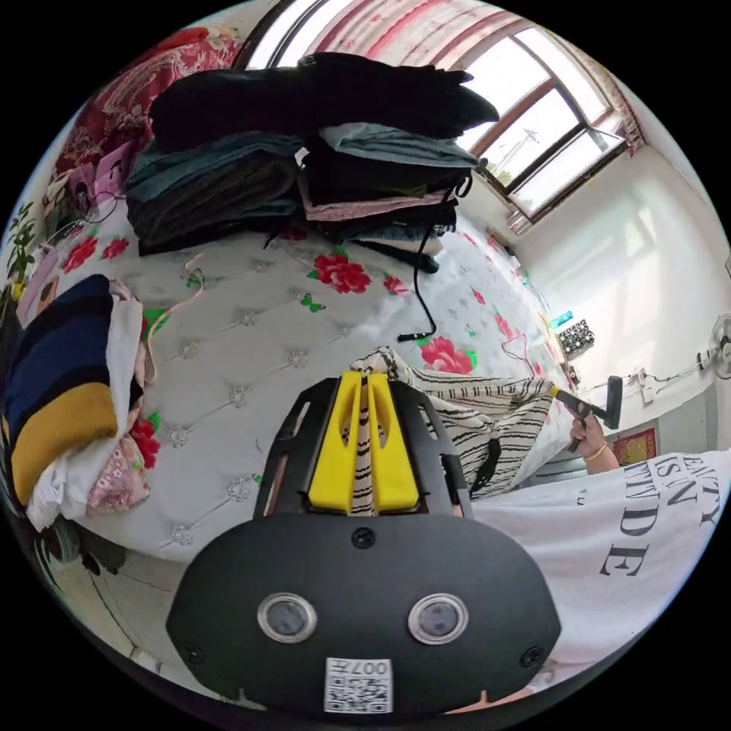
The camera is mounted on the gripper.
By my estimate, the point at (240, 221) is 15.6 inches from the camera.
The estimated distance from the point at (432, 306) to the point at (333, 218) is 15.5 inches.
Taking depth into account, the point at (206, 503) and the point at (424, 296) are 29.1 inches apart.
In camera coordinates, the point at (333, 218) has a depth of 17.3 inches.
The point at (240, 221) and the point at (312, 445) are 23.1 inches apart.
